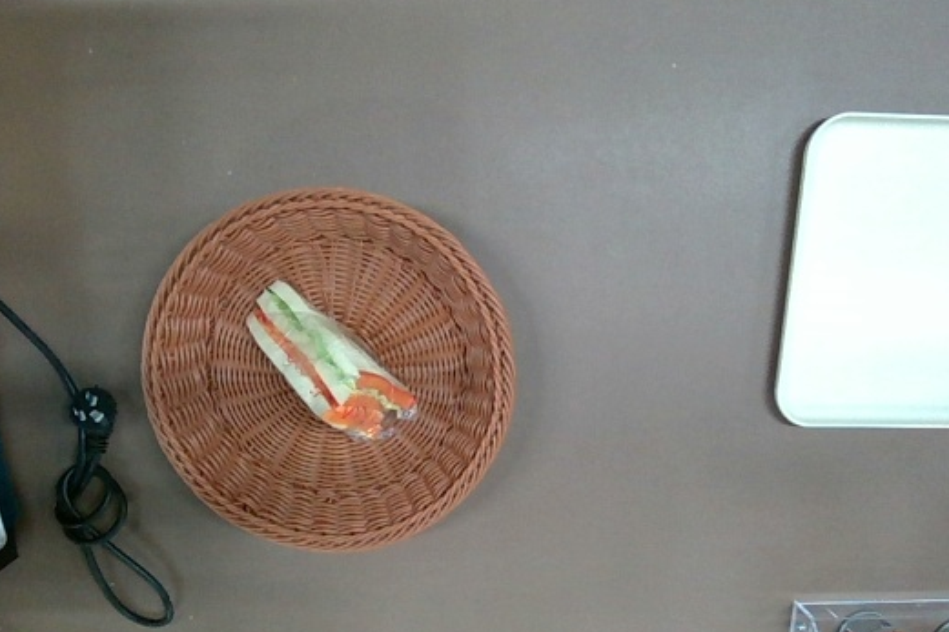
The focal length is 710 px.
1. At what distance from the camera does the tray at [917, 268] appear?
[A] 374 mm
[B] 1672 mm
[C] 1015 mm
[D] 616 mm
[D] 616 mm
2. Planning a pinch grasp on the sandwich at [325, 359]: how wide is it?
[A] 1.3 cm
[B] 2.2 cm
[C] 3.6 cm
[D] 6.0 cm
[D] 6.0 cm
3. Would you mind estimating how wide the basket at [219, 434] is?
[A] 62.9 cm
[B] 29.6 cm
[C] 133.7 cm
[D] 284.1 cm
[B] 29.6 cm
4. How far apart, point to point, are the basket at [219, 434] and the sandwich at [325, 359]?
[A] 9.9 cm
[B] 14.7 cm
[B] 14.7 cm
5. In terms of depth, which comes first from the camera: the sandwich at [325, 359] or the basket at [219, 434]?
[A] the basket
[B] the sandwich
[B] the sandwich
